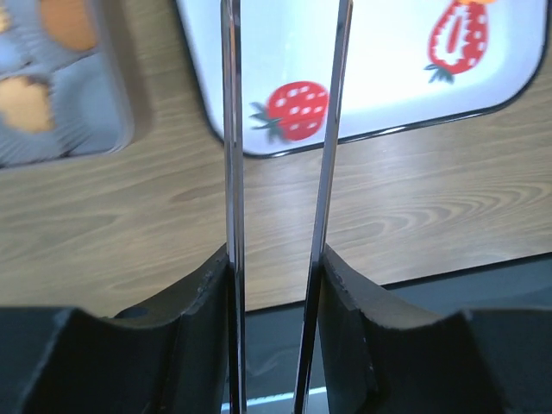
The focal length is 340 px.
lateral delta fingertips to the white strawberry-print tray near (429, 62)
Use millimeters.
Estimate: 121 mm to the right.

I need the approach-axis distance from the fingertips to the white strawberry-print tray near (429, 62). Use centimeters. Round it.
It's 17 cm.

